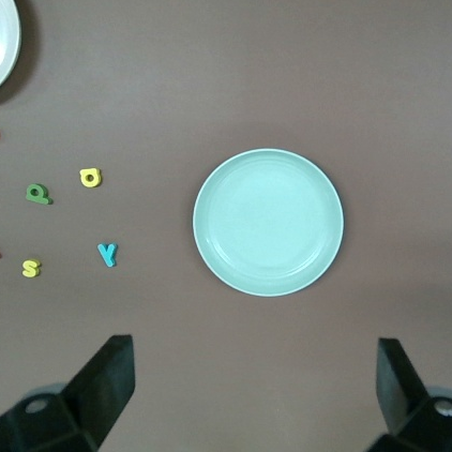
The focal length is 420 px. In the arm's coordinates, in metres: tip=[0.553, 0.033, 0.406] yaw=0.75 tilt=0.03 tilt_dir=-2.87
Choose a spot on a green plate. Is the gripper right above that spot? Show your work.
Green plate: pixel (268, 222)
Where the gripper would land: (284, 210)
Error right in the image ≈ -0.023 m
Error up in the image ≈ -0.016 m
Image right, in the arm's axes = (cos(yaw), sin(yaw)) = (cos(0.75), sin(0.75)) = (0.732, 0.682)
Image up, in the arm's axes = (-sin(yaw), cos(yaw)) = (-0.682, 0.732)
Move = error right × image right + error up × image up = -0.023 × (0.732, 0.682) + (-0.016) × (-0.682, 0.732) = (-0.006, -0.027) m
Target = tip + move = (0.553, 0.033) + (-0.006, -0.027) = (0.547, 0.006) m
Length of the move = √((-0.006)² + (-0.027)²) = 0.028 m
Lined up (within 0.02 m)? 0.028 ≥ 0.02, so no
